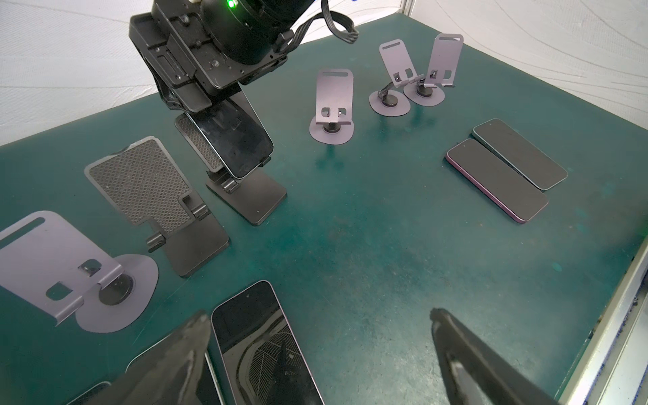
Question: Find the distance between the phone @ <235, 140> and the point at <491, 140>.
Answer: The estimated distance from the point at <491, 140> to the phone @ <235, 140> is 0.431 m.

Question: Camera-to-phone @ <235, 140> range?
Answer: In camera coordinates, the phone @ <235, 140> has a depth of 0.277 m.

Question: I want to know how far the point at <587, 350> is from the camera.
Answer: The camera's distance to the point at <587, 350> comes out to 0.247 m.

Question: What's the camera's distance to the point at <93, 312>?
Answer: The depth of the point at <93, 312> is 0.257 m.

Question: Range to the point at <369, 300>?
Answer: The distance between the lens and the point at <369, 300> is 0.270 m.

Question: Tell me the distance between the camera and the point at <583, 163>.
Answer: In camera coordinates, the point at <583, 163> has a depth of 0.391 m.

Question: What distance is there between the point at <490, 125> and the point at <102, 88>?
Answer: distance from the point at <490, 125> to the point at <102, 88> is roughly 0.746 m

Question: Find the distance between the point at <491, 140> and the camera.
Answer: Seen from the camera, the point at <491, 140> lies at a depth of 0.405 m.

